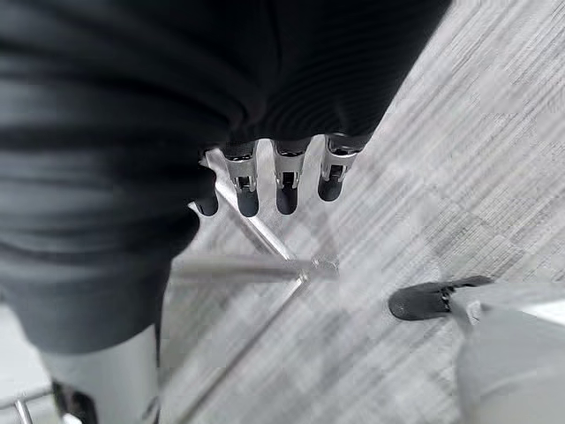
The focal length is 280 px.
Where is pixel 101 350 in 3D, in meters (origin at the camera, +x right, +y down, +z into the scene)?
(-0.038, 0.028, 0.062)

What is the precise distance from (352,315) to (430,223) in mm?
261

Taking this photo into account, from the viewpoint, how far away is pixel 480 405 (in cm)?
18.5

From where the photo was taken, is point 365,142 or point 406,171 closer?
point 365,142

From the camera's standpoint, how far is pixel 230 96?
61 mm

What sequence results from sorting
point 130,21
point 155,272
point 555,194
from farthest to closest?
point 555,194 > point 155,272 > point 130,21

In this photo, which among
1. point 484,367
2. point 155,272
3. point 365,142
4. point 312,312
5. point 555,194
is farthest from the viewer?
point 312,312

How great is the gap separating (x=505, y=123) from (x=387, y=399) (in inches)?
23.58

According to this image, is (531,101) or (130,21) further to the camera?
(531,101)

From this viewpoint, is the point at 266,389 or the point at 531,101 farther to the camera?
the point at 266,389

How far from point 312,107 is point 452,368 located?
66.4 cm

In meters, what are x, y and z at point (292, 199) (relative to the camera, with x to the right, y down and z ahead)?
(0.014, -0.016, 0.171)

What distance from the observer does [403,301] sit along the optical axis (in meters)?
0.557

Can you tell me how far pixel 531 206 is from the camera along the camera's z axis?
482 mm

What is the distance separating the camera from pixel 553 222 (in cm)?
46.9

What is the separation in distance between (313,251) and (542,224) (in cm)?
42.0

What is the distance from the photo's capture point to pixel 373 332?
0.620 meters

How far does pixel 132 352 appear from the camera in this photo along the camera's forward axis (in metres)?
0.067

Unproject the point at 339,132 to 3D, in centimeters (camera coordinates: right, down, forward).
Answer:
(2.5, -3.3, 10.0)

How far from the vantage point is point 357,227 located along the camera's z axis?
62.6cm

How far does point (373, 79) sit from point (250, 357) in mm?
840

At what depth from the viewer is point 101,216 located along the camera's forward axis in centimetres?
5.2
